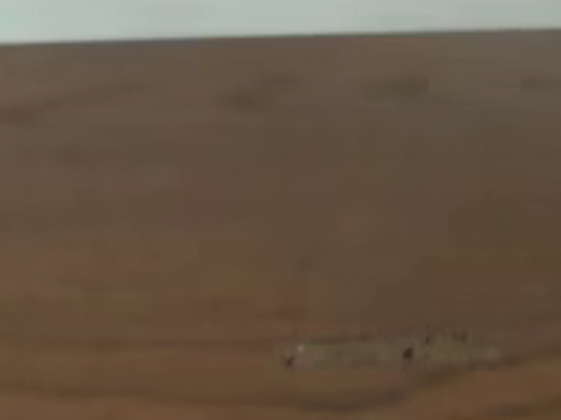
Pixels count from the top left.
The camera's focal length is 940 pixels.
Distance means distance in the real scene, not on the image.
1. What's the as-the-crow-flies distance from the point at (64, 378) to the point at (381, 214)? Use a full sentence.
The Euclidean distance from the point at (64, 378) to the point at (381, 214) measures 17.1 cm.
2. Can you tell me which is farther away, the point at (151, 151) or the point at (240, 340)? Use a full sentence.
Of the point at (151, 151) and the point at (240, 340), the one sitting further away is the point at (151, 151).
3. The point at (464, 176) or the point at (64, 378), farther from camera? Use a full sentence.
As for the point at (464, 176) and the point at (64, 378), the farther away is the point at (464, 176).
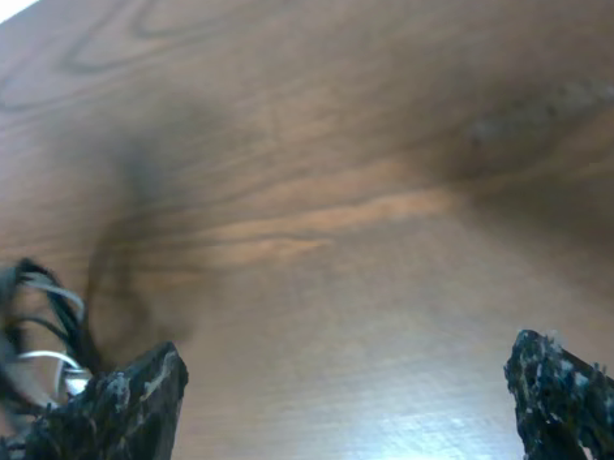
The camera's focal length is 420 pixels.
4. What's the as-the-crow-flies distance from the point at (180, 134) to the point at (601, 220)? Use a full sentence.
The Euclidean distance from the point at (180, 134) to the point at (601, 220) measures 30.5 cm.
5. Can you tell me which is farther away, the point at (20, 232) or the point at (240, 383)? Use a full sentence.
Of the point at (20, 232) and the point at (240, 383), the one sitting further away is the point at (20, 232).
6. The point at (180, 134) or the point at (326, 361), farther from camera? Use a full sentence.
As for the point at (180, 134) and the point at (326, 361), the farther away is the point at (180, 134).
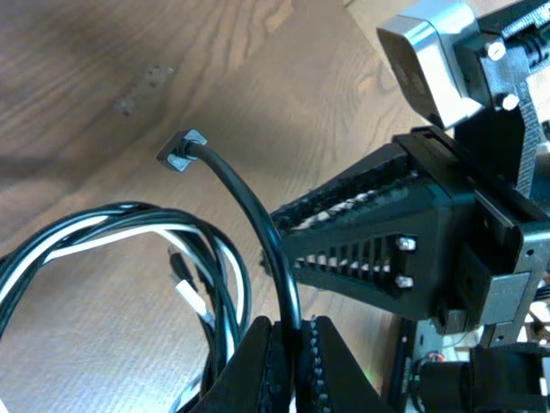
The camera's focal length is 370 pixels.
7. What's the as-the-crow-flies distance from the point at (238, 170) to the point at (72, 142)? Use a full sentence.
The Euclidean distance from the point at (238, 170) to the point at (72, 142) measures 15.7 cm.
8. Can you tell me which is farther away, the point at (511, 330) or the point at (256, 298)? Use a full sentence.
Of the point at (511, 330) and the point at (256, 298), the one sitting further away is the point at (256, 298).
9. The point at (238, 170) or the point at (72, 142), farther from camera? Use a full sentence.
As for the point at (238, 170) and the point at (72, 142), the farther away is the point at (238, 170).
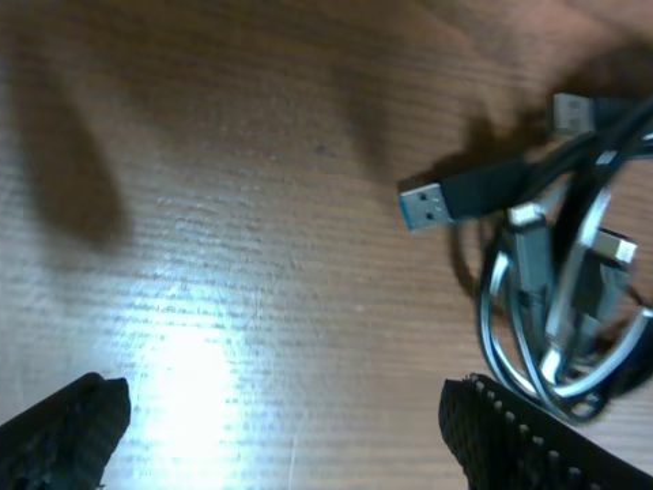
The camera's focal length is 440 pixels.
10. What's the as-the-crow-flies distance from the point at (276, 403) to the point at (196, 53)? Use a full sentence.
The Euclidean distance from the point at (276, 403) to the point at (196, 53) measures 11.4 cm.
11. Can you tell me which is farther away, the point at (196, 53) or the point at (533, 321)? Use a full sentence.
Of the point at (196, 53) and the point at (533, 321), the one sitting further away is the point at (533, 321).
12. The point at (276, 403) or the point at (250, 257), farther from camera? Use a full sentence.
As for the point at (276, 403) and the point at (250, 257), the farther away is the point at (276, 403).
